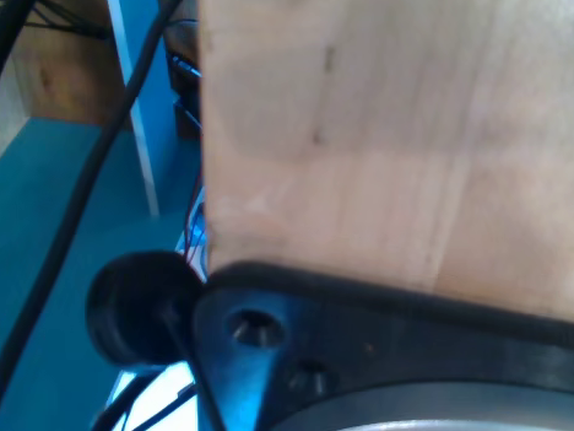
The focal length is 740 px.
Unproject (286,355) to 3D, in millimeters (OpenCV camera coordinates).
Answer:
(0, 28, 148)

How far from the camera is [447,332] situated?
5.25 inches

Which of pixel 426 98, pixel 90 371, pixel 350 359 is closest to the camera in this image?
pixel 426 98

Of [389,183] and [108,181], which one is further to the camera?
[108,181]

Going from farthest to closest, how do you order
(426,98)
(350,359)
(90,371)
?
(90,371) → (350,359) → (426,98)

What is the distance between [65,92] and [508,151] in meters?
1.421

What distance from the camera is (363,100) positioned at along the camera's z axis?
0.109 meters

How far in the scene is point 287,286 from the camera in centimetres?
13.7

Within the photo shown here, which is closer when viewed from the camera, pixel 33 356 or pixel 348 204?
pixel 348 204

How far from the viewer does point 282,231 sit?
0.433 feet

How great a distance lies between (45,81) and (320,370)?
1393 mm

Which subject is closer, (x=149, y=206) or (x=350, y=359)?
(x=350, y=359)

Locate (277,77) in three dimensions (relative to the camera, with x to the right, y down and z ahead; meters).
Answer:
(-0.001, -0.020, 0.110)

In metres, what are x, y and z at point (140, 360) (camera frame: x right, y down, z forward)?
(-0.029, 0.029, 0.149)

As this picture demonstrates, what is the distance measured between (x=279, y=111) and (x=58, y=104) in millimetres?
1435

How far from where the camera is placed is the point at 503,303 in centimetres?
13.3

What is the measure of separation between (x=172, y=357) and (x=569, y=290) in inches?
3.07

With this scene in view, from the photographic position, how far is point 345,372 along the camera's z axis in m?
0.147

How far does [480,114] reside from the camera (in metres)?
0.107

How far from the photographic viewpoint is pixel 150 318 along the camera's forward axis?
0.494 ft

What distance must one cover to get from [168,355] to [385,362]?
4.4 cm

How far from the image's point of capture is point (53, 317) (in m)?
1.167

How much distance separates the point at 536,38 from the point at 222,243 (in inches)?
2.61
